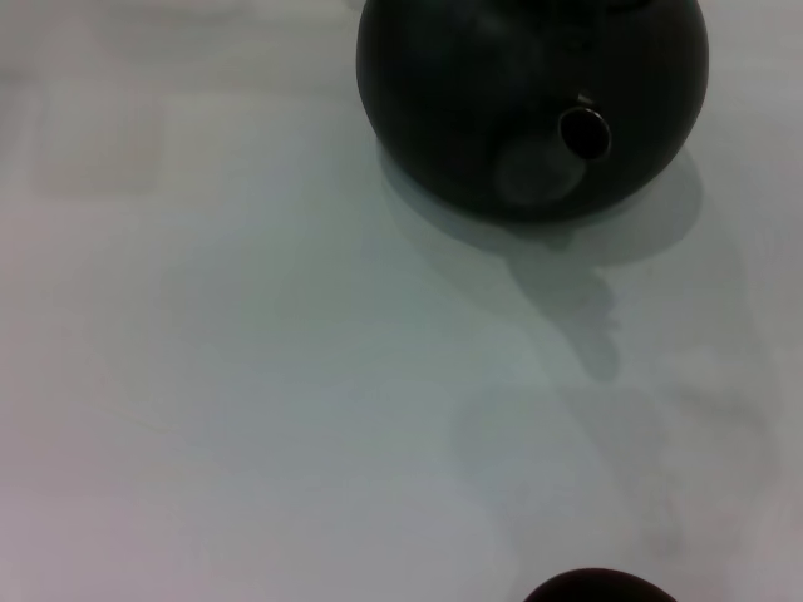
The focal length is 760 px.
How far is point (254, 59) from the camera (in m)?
0.326
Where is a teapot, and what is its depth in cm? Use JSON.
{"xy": [525, 109], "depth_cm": 22.6}
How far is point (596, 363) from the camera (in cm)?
24.3
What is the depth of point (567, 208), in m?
0.256
